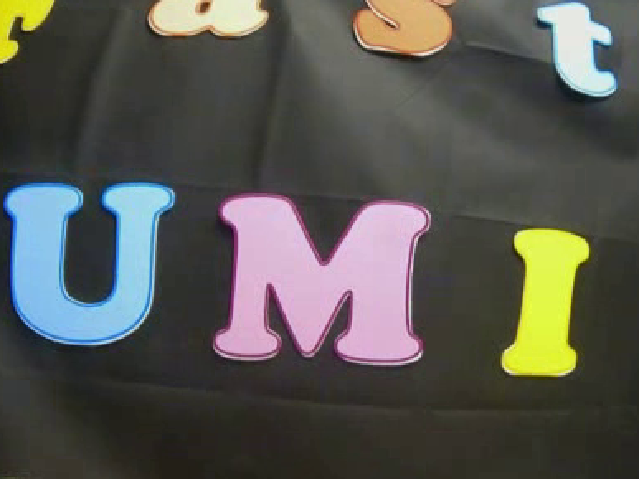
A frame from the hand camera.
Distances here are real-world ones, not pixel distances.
What is the direct line distance between the point at (613, 4) and the point at (146, 240)? Round it.
Answer: Approximately 118 cm
Quick one: depth of the point at (436, 225)? Round it.
Answer: Approximately 97 cm
What's the range from the camera to the point at (218, 96)? Round it.
Answer: Approximately 99 cm
How far away from the viewer does the point at (613, 4) sit? Round it.
Answer: Approximately 105 cm
How far away does the point at (146, 240) sit from the point where this was shot? Round it.
Answer: Approximately 96 cm
What is the distance between the camera and the point at (446, 304)? Round it.
Answer: Approximately 95 cm
How far would I have to move to get from the point at (218, 96) to the point at (436, 225) in a straight line? Round it.
Answer: Approximately 50 cm
Let me know the depth of the point at (487, 261). Round it.
Answer: Approximately 96 cm
